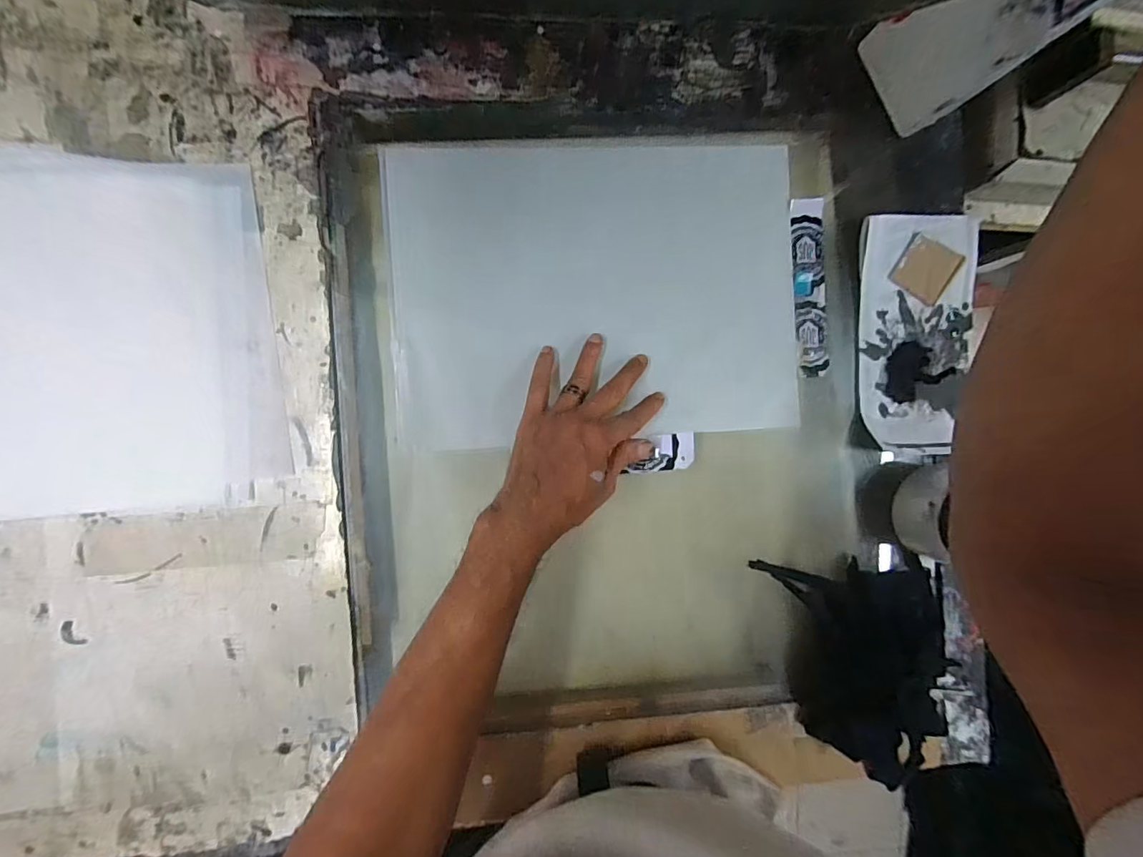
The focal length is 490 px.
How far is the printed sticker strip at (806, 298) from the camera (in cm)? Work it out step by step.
Opposite edges: (806, 198), (812, 377)
True size ≈ 16.3 cm
Apparent size = √((812 − 806)² + (377 − 198)²) = 179 px
Depth = focal length × true size ÷ apparent size = 490 × 16.3 ÷ 179 = 44.6 cm
